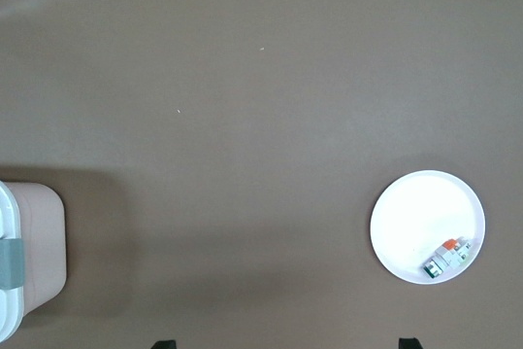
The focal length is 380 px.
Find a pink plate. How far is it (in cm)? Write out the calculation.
Position in the image: (428, 228)
Edge pixels: (370, 227), (484, 227)
Apparent span = 484 - 370 = 114 px
Physical span ≈ 18.5 cm
Distance from the camera = focal length · physical span / apparent span = 380 · 18.5 / 114 = 61.7 cm
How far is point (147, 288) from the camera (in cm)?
64.2
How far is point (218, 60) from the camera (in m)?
0.599
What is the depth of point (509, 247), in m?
0.622
